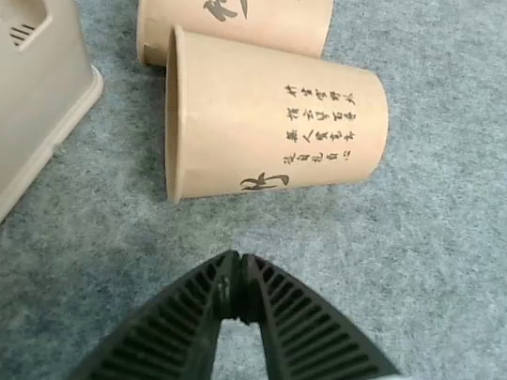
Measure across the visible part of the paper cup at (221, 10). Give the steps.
Real size ≈ 9.2 cm
Edge pixels: (138, 10), (331, 10)
Apparent size = 331 − 138 = 193 px
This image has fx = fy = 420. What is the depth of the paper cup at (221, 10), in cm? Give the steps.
Depth = focal length × real size ÷ apparent size = 420 × 9.2 ÷ 193 = 20.0 cm
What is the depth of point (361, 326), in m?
0.180
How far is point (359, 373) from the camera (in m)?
0.083
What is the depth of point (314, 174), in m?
0.179
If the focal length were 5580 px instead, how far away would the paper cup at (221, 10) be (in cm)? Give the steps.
Depth = focal length × real size ÷ apparent size = 5580 × 9.2 ÷ 193 = 266.0 cm
